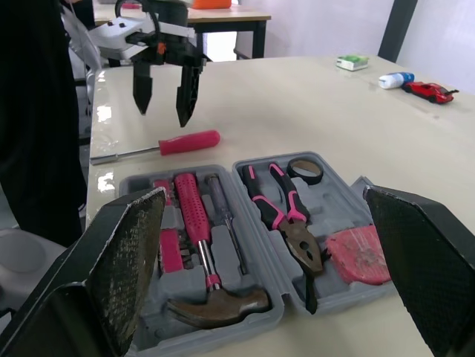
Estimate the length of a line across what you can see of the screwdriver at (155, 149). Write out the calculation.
Real size ≈ 17.6 cm
Opposite edges: (91, 163), (219, 136)
Size in the image = √((219 − 91)² + (163 − 136)²) = 131 px
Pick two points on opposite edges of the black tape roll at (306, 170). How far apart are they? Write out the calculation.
Real size ≈ 4.4 cm
Opposite edges: (288, 162), (322, 177)
Size in the image = √((322 − 288)² + (177 − 162)²) = 37 px
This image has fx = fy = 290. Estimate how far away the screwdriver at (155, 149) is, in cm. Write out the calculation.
Depth = focal length × real size ÷ size in the image = 290 × 17.6 ÷ 131 = 39.0 cm
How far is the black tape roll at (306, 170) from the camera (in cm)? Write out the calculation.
Depth = focal length × real size ÷ size in the image = 290 × 4.4 ÷ 37 = 34.5 cm
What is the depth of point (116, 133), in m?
0.443
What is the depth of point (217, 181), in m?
0.334
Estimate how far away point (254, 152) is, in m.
0.402
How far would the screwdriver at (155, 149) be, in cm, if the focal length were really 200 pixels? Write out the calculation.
Depth = focal length × real size ÷ size in the image = 200 × 17.6 ÷ 131 = 26.9 cm
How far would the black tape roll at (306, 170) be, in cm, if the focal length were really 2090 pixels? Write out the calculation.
Depth = focal length × real size ÷ size in the image = 2090 × 4.4 ÷ 37 = 248.5 cm
